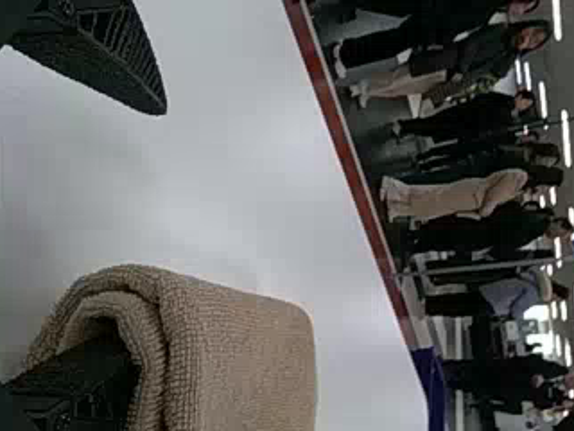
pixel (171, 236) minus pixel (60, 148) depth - 0.052 m
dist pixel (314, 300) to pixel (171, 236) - 0.199 m
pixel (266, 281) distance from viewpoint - 0.330 m
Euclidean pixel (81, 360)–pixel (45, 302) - 0.046 m
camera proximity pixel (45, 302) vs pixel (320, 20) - Pixel (45, 302)
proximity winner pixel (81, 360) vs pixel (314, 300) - Pixel (81, 360)
